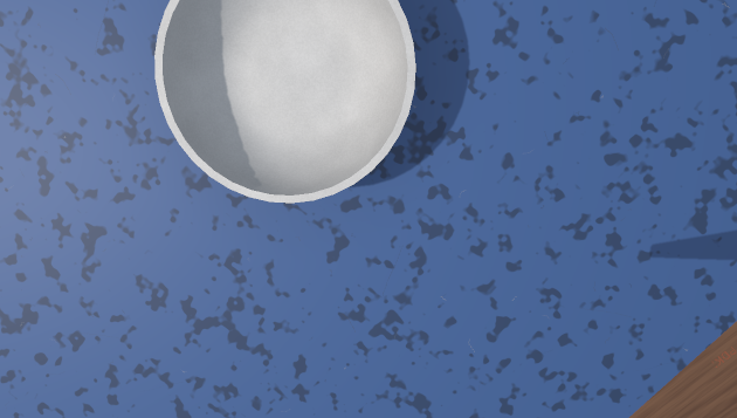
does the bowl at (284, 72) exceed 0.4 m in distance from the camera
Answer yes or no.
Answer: no
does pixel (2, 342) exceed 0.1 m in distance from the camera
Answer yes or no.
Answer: yes
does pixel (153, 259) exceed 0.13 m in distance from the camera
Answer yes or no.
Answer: yes
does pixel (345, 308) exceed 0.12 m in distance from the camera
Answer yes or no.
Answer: yes
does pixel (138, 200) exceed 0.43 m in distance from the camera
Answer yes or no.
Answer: no
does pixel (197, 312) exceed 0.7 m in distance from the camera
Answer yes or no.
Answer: no
